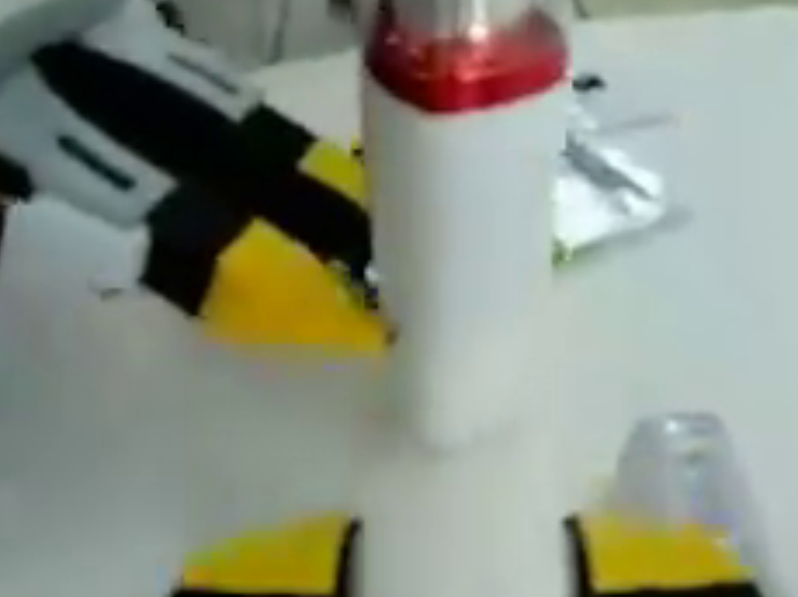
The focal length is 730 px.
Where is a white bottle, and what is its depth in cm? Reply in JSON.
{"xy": [466, 64], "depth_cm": 14.2}
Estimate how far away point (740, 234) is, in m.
0.30
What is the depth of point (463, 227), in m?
0.16
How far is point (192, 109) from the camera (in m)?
0.21
